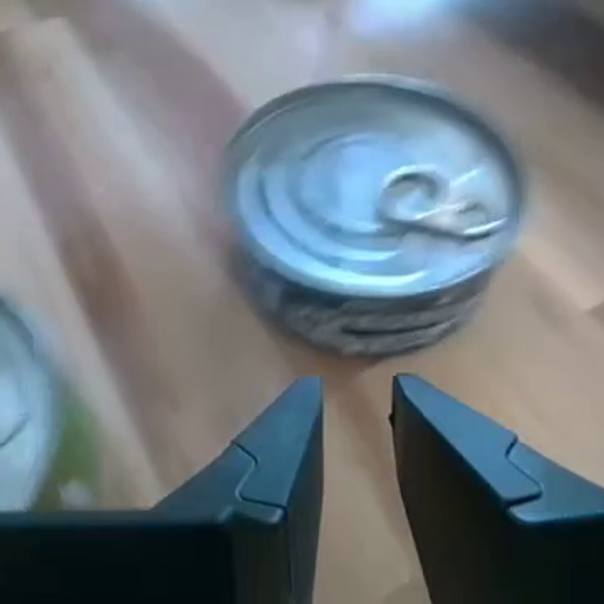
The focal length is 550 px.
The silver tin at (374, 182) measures 81 millimeters across.
